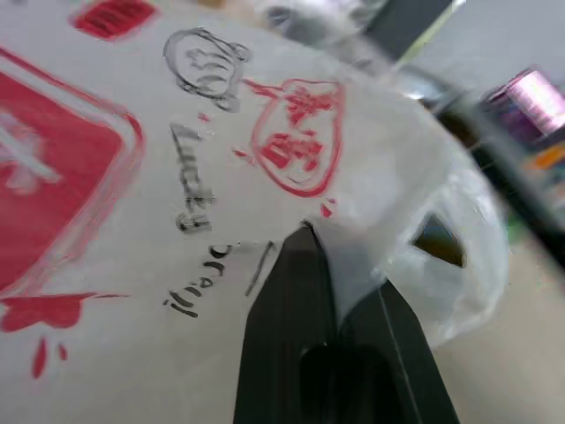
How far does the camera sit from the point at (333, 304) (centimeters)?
Depth: 7cm.
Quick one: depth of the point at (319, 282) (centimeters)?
The depth is 7cm.
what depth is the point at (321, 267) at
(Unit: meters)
Roughly 0.07m from the viewpoint.
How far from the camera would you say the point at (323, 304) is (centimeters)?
6cm, roughly.
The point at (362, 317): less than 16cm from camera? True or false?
True.
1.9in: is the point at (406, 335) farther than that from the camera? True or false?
True.
